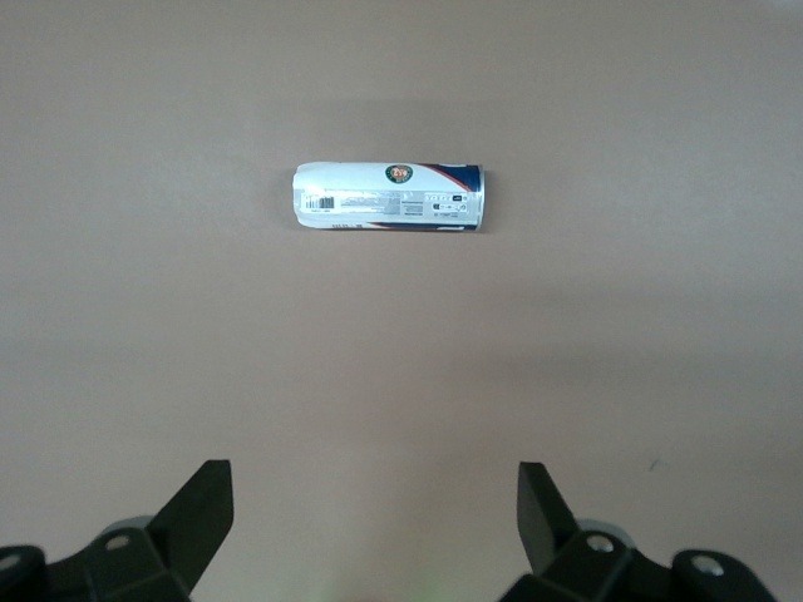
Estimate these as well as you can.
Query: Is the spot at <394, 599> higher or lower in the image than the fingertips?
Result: In the image, the spot at <394, 599> appears lower than the fingertips.
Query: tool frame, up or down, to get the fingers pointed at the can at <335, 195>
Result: It's up in the gripper's frame.
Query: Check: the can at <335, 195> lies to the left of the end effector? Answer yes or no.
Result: Yes.
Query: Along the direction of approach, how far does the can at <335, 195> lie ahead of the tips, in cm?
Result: Roughly 38.0 cm ahead of the tips.
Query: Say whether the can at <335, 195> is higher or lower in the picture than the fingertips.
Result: The can at <335, 195> is higher in the picture.
